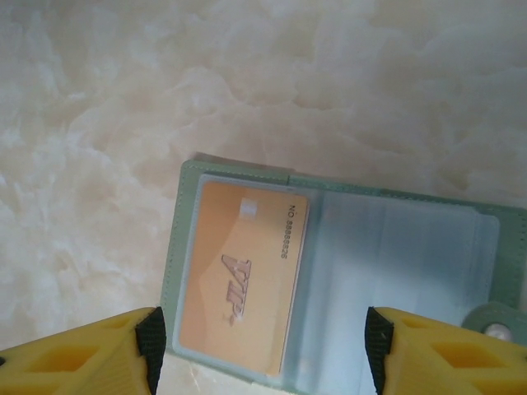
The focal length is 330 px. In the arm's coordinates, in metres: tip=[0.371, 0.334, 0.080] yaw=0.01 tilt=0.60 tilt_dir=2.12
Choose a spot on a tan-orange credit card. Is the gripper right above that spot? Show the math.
Tan-orange credit card: at (249, 228)
Where the gripper would land: (306, 285)
Offset right in the picture ≈ -0.028 m
Offset up in the picture ≈ 0.026 m
Picture right, in the arm's axes = (cos(yaw), sin(yaw)) = (cos(0.01), sin(0.01)) = (1.000, 0.010)
Picture up, in the arm's axes = (-sin(yaw), cos(yaw)) = (-0.010, 1.000)
Move = offset right × picture right + offset up × picture up = -0.028 × (1.000, 0.010) + 0.026 × (-0.010, 1.000) = (-0.028, 0.026) m
Target = tip + move = (0.371, 0.334) + (-0.028, 0.026) = (0.343, 0.360) m
Length of the move = √((-0.028)² + 0.026²) = 0.038 m
Lined up (within 0.02 m)? 0.038 ≥ 0.02, so no
